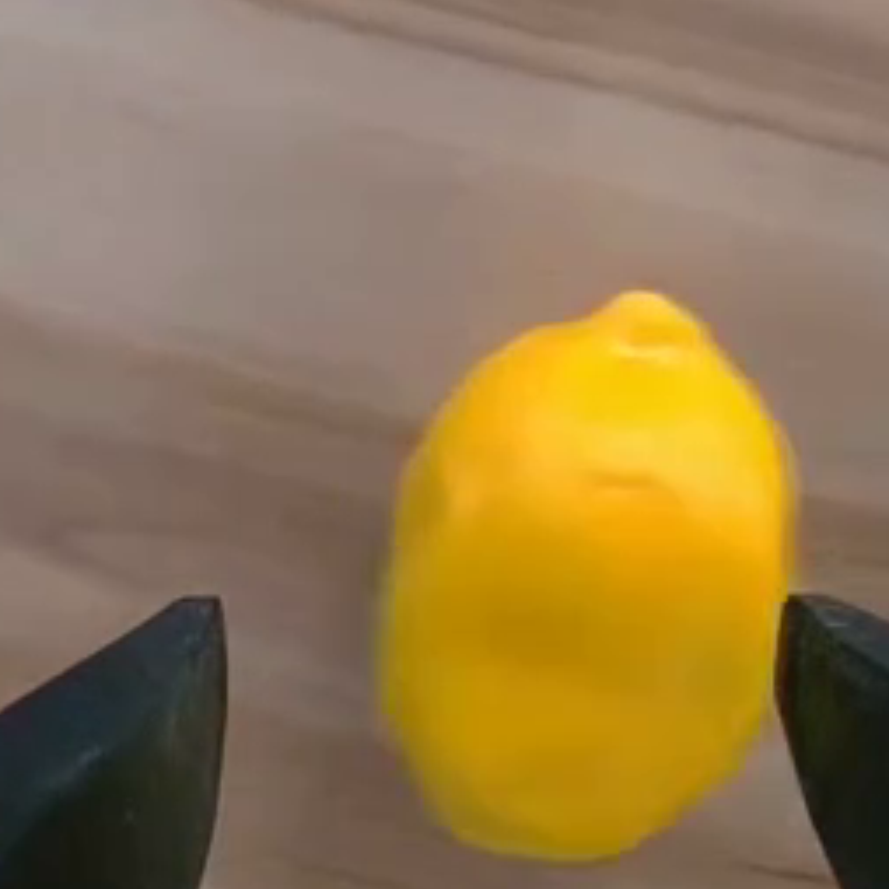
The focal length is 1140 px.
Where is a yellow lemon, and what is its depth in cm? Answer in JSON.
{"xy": [586, 586], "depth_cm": 12.0}
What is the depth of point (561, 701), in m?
0.125
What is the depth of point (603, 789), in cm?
12.9
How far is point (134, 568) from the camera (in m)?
0.174
